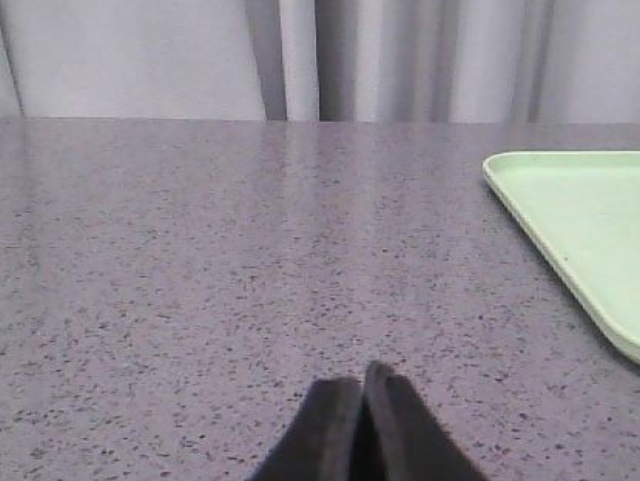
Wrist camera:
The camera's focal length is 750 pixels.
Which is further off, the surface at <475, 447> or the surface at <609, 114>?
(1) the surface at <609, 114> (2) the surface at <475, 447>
1
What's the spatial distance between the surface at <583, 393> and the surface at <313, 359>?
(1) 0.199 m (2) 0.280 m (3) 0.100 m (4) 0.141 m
3
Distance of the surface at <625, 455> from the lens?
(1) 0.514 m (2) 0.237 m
2
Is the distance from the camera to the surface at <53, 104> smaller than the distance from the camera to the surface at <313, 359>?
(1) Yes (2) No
2
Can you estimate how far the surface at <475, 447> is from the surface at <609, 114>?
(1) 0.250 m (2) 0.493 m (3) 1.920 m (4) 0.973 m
2
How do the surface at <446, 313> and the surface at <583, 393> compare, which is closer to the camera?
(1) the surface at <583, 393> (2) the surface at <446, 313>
1
